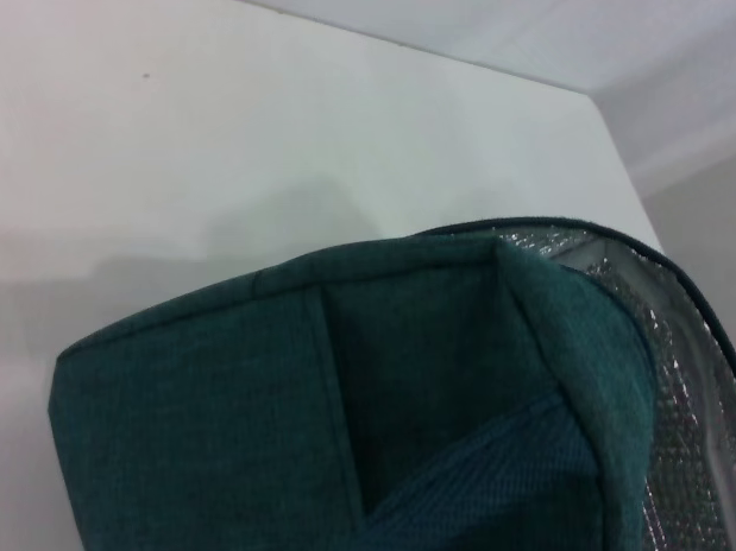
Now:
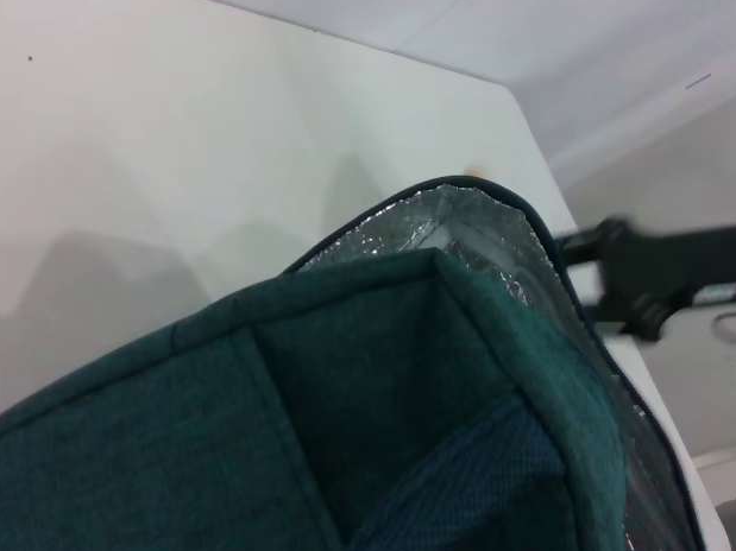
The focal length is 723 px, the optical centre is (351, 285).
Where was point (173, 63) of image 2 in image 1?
[277, 81]
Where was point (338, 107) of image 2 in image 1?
[425, 119]
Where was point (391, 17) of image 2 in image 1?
[480, 32]
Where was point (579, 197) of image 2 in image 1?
[662, 205]
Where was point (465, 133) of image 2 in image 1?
[548, 143]
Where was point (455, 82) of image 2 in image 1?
[540, 93]
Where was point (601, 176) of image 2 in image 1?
[686, 184]
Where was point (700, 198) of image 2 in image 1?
out of view
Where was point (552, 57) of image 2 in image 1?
[639, 68]
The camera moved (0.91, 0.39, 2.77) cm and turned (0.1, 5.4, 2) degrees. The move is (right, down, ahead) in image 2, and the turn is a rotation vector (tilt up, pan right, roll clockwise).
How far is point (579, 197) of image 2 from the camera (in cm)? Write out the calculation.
Match in image 1: (662, 205)
Lens distortion: small
Corrected for the turn = (662, 205) rotated by (-0.1, -5.4, -2) degrees = (581, 200)
Shift in y = 200 - 197 = 3 px, too small to triangulate
Depth ≈ 164.4 cm
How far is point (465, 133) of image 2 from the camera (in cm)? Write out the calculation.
Match in image 1: (548, 143)
Lens distortion: small
Corrected for the turn = (548, 143) rotated by (-0.1, -5.4, -2) degrees = (471, 142)
Shift in y = 142 - 133 = 9 px, too small to triangulate
Depth ≈ 70.0 cm
